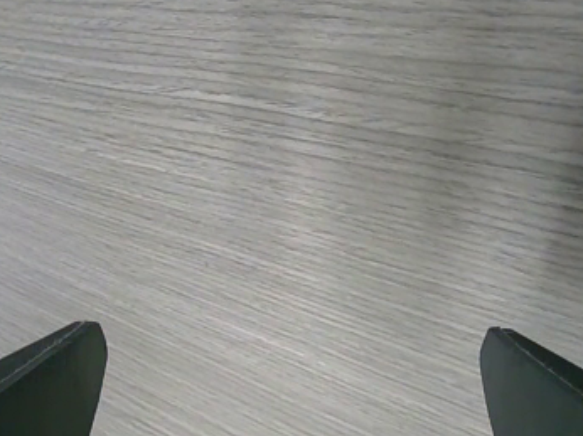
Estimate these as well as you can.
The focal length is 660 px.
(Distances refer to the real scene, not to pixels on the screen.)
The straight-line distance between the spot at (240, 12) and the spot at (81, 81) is 8.4 cm.
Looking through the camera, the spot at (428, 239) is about 18.3 cm away.
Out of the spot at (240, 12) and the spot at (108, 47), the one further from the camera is the spot at (108, 47).
